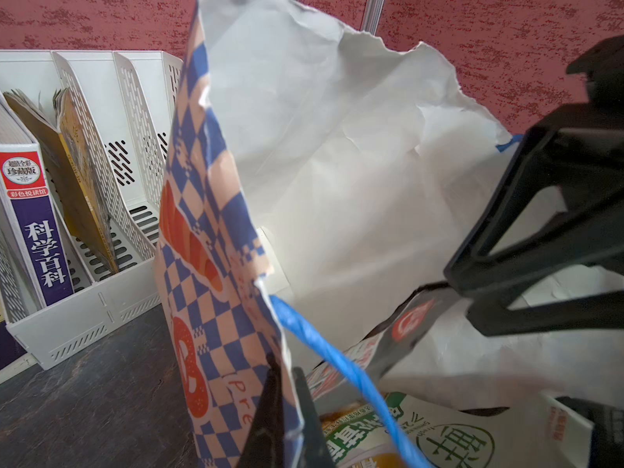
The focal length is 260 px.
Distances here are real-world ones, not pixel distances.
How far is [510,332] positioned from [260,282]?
12.1 centimetres

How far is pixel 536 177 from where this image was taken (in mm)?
129

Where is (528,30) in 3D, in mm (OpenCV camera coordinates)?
(433, -386, 578)

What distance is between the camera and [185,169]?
0.093 meters

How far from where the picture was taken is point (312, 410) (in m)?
0.074

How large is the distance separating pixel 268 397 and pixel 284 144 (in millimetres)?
171

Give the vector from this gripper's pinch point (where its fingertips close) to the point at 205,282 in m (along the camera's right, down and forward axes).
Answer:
(-0.037, -0.030, 0.016)

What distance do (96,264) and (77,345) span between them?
0.141 meters

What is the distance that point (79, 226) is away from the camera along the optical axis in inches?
14.59

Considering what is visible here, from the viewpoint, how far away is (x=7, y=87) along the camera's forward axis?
12.11 inches

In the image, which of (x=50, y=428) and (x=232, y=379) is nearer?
(x=232, y=379)

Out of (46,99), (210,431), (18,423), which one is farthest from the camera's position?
(46,99)

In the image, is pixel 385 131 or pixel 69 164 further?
pixel 69 164

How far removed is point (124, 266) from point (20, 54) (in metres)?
0.305

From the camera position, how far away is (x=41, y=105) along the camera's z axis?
13.21 inches

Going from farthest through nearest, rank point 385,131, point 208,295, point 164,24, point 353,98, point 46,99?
point 164,24 > point 46,99 > point 385,131 > point 353,98 > point 208,295

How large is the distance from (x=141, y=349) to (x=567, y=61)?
881mm

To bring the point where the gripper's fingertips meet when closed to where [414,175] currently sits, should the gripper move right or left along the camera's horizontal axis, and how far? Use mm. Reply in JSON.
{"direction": "right", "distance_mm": 94}

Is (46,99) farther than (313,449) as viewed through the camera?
Yes

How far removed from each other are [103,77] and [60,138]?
213 millimetres

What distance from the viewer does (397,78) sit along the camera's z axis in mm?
184

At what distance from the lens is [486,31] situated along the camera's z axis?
620 millimetres

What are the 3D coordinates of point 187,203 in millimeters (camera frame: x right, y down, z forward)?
(-49, -11, 99)

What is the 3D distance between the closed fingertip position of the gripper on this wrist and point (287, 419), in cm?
2.7

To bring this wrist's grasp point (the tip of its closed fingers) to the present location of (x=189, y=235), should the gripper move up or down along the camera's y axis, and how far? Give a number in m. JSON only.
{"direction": "up", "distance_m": 0.049}

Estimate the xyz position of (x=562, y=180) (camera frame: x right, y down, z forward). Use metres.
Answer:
(0.105, -0.021, 0.123)

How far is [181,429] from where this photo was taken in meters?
0.286
